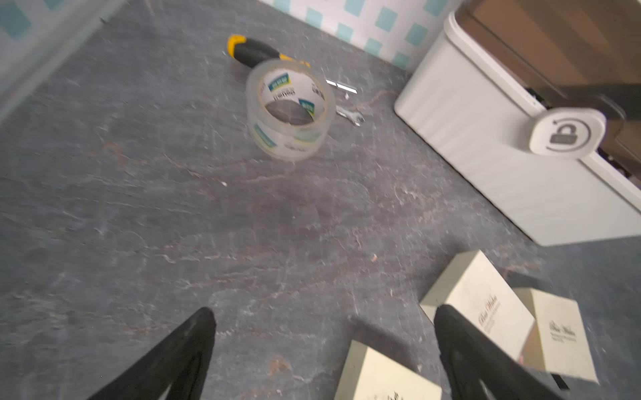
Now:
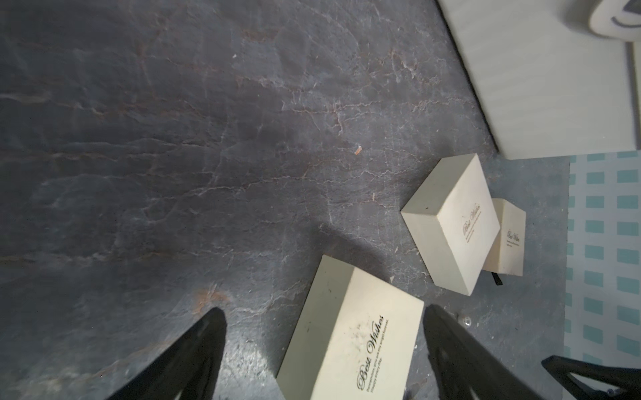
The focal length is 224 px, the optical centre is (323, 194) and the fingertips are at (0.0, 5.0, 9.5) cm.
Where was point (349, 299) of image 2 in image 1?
[365, 373]
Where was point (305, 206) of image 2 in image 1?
[337, 302]
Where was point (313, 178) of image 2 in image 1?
[341, 282]
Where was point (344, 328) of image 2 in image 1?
[363, 396]
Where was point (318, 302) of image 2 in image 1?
[347, 377]
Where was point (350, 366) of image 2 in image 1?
out of view
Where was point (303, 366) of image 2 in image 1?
out of view
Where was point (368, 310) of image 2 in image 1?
[383, 385]
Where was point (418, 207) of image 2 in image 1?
[430, 300]
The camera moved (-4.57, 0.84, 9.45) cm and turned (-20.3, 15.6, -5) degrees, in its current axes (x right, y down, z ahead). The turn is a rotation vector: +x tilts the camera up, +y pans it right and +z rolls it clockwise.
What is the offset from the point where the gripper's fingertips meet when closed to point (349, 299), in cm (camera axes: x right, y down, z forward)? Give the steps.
Match in image 1: (365, 373)
Lens distortion: small
Corrected for the turn = (365, 373) rotated by (20.3, -15.6, 5) degrees = (291, 268)
Disparity in x = 291 - 349 = -58 px
Pixels from centre = 291 - 323 = -32 px
Depth = (focal length * move right - pixels from centre * move ahead) / disparity = (224 * (-4.57) - (-32) * 9.45) / (-58) = (-1023.68 - (-302.4)) / (-58) = -721.28 / (-58) = 12.4 cm
Right of the camera ~ 1.5 cm
Down from the camera ~ 5.5 cm
From the fingertips = (right, down, depth) - fingertips = (1.5, 5.5, 12.4) - (0.0, 5.0, 9.5) = (1.5, 0.5, 2.9) cm
Would closing now pinch that exact spot? no
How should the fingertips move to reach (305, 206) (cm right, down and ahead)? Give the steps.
Match in image 1: (337, 302)
Lens distortion: small
Corrected for the turn = (337, 302) rotated by (20.3, -15.6, 5) degrees = (271, 215)
Disparity in x = 271 - 305 = -34 px
Pixels from centre = 271 - 323 = -52 px
Depth = (focal length * move right - pixels from centre * move ahead) / disparity = (224 * (-4.57) - (-52) * 9.45) / (-34) = (-1023.68 - (-491.4)) / (-34) = -532.28 / (-34) = 15.7 cm
Right of the camera = (x - centre x) * depth / focal length = (305 - 323) * 15.7 / 224 = -1.3 cm
Down from the camera = (y - centre y) * depth / focal length = (206 - 194) * 15.7 / 224 = 0.8 cm
From the fingertips = (right, down, depth) - fingertips = (-1.3, 0.8, 15.7) - (0.0, 5.0, 9.5) = (-1.3, -4.2, 6.2) cm
Would closing now pinch that exact spot? no
